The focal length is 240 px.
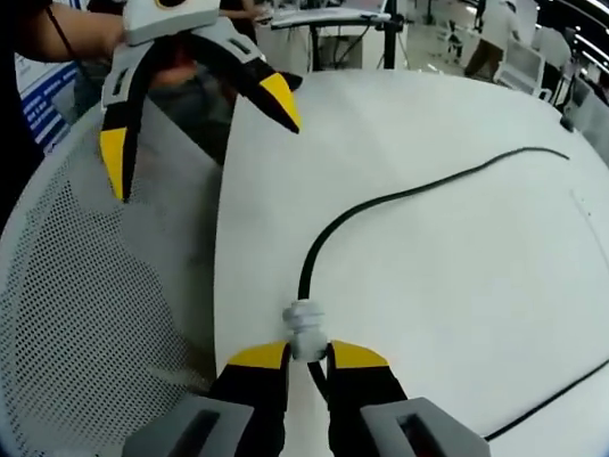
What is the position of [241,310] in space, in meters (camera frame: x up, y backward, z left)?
(-0.068, -0.186, 0.051)

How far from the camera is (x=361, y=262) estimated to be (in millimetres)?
203

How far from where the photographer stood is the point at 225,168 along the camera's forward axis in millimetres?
293

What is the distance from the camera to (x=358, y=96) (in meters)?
0.389

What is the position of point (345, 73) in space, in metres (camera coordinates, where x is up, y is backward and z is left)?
(0.356, -0.468, -0.097)

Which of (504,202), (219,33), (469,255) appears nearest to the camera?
(219,33)

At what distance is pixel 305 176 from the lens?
0.271 meters

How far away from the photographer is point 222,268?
210 millimetres

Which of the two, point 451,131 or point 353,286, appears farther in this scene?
point 451,131

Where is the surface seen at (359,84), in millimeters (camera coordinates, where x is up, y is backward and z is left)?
(294, -424, -114)

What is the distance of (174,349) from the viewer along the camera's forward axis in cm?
17.0

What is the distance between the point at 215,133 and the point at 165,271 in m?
0.558

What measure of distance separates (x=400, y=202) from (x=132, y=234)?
264 mm

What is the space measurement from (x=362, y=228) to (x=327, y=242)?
3.7 cm

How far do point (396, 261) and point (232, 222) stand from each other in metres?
0.163

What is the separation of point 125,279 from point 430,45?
5.277 metres

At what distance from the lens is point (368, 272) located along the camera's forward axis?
0.647 ft

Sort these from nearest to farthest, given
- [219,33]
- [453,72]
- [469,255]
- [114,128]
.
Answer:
[114,128] < [219,33] < [469,255] < [453,72]

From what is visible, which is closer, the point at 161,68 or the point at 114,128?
the point at 114,128

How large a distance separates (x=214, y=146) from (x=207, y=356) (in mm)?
622

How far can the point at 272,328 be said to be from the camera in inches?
6.92

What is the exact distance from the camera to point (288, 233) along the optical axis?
0.744 feet

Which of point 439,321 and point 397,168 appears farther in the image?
point 397,168
